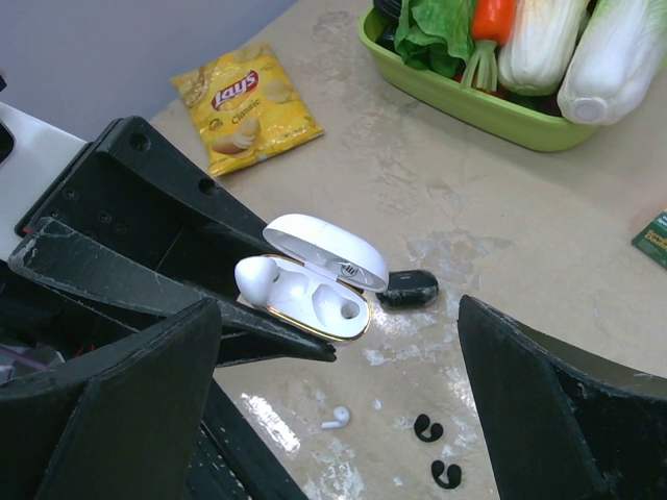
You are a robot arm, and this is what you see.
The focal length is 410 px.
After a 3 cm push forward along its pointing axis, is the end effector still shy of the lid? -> no
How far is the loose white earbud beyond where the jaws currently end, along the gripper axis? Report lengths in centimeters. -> 5.2 cm
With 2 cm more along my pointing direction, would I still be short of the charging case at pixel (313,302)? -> no
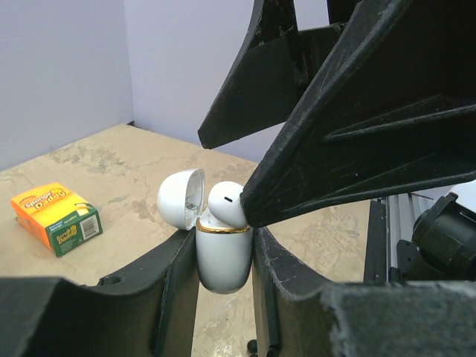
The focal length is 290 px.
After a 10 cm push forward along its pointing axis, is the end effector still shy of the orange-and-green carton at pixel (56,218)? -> yes
